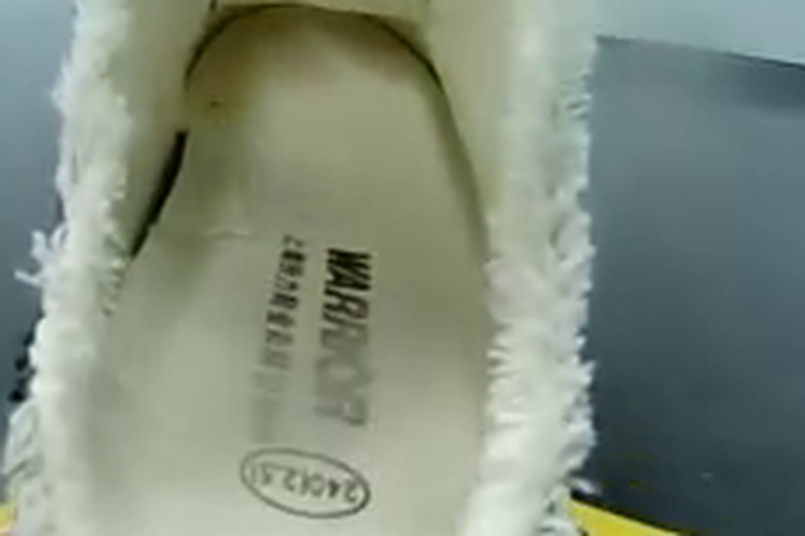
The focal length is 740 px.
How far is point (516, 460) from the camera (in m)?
0.08
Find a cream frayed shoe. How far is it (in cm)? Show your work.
Location: (299, 446)
Endpoints: (60, 226), (590, 266)
Size in the image = √((590 − 60)² + (266 − 226)²) = 532 px
Actual size ≈ 6.9 cm
Depth = focal length × actual size / size in the image = 740 × 6.9 / 532 = 9.6 cm
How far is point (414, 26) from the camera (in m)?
0.16
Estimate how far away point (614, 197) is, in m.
0.22
